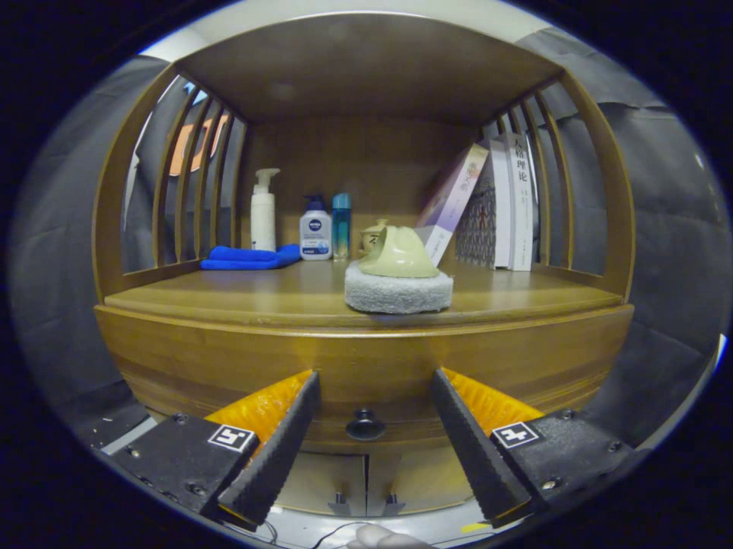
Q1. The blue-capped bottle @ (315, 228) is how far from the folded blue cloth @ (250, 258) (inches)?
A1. 6 in

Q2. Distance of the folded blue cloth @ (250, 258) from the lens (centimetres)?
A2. 35 cm

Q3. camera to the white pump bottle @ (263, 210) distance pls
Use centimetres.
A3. 40 cm

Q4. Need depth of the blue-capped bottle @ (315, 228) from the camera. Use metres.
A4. 0.45 m

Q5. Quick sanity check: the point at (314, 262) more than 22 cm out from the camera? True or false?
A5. true

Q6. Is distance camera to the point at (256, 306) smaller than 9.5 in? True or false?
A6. true

